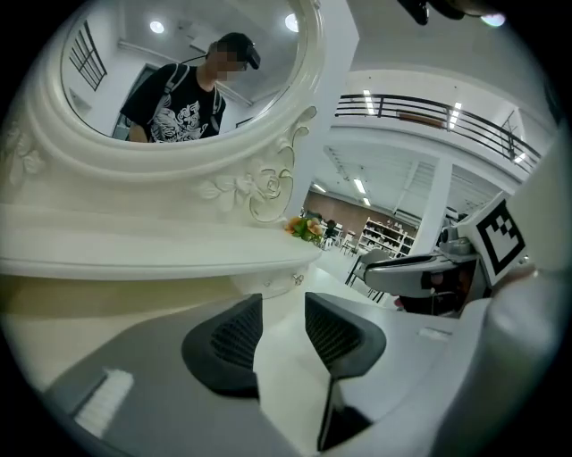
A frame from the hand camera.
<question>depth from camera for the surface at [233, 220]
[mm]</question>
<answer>around 252 millimeters</answer>
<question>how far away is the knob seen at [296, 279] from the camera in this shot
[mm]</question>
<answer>around 253 millimeters</answer>
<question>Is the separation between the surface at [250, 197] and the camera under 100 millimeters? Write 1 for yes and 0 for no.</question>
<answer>0</answer>
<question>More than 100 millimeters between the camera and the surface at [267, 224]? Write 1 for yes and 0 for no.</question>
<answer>1</answer>
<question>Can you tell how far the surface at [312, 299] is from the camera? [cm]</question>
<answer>around 9 centimeters</answer>
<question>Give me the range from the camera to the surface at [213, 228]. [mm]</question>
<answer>around 207 millimeters</answer>
